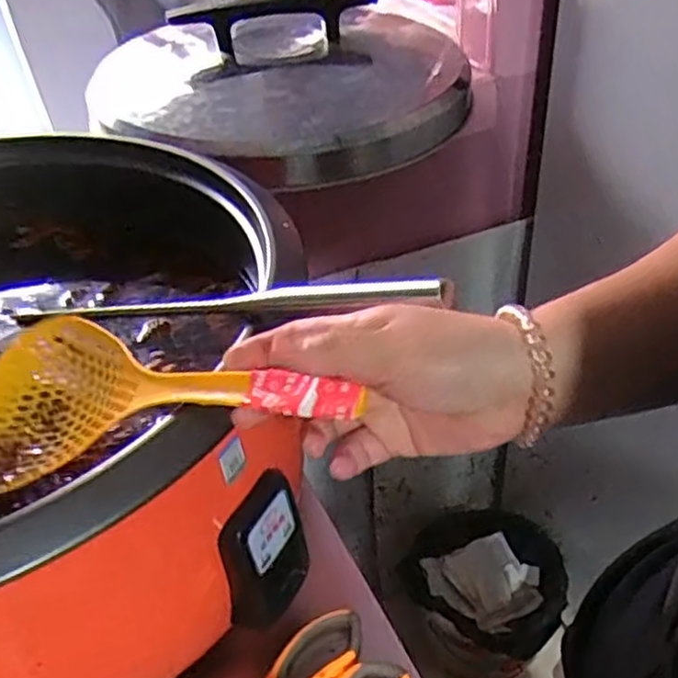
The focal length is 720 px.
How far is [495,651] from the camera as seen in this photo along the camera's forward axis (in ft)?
3.919

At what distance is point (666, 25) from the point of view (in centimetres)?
90.6

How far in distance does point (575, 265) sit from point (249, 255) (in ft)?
1.907

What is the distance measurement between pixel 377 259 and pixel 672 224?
0.443m

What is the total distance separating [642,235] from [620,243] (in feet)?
0.111

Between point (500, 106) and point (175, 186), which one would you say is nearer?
point (175, 186)

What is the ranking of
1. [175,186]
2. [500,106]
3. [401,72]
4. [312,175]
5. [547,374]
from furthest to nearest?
1. [500,106]
2. [401,72]
3. [312,175]
4. [175,186]
5. [547,374]

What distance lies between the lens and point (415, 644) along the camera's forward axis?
1.342 metres

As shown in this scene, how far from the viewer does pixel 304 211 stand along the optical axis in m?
0.939

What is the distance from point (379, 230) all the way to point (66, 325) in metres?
0.570

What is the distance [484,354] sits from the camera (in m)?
0.325

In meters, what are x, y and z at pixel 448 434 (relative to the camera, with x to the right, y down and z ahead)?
(0.054, 0.047, 0.348)

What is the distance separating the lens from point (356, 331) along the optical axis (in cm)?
33.7

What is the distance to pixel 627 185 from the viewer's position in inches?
40.79

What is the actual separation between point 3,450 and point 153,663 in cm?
18.2

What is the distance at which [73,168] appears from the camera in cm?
73.1

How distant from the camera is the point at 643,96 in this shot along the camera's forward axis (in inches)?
38.05

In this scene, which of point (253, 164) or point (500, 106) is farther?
point (500, 106)

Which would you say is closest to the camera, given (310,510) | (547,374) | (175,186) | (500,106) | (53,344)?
(547,374)

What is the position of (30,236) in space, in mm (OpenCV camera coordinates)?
(-305, -100, 756)

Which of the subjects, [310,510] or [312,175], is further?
[312,175]

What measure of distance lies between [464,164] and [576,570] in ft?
2.560

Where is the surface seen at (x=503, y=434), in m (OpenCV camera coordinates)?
(0.081, 0.046, 0.342)
